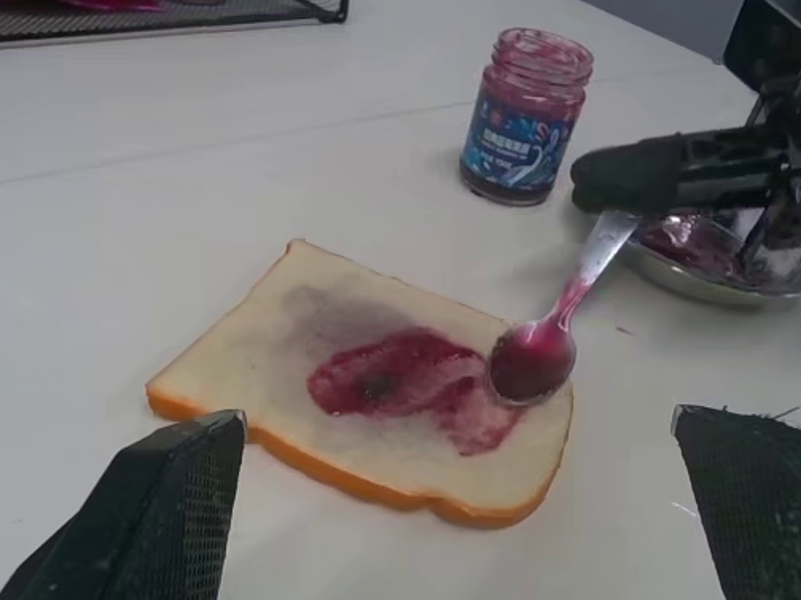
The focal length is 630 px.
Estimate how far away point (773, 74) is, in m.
0.26
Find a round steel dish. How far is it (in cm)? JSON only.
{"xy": [730, 258], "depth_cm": 33.1}
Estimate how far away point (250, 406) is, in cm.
20.3
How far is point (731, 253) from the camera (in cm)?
33.4
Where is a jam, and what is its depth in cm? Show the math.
Location: (403, 377)
Endpoints: (330, 357), (523, 415)
Size in pixels = √((523 − 330)² + (415 − 357)²) = 202 px
True size ≈ 7.1 cm
Depth = focal length × true size / size in pixels = 630 × 7.1 / 202 = 22.1 cm
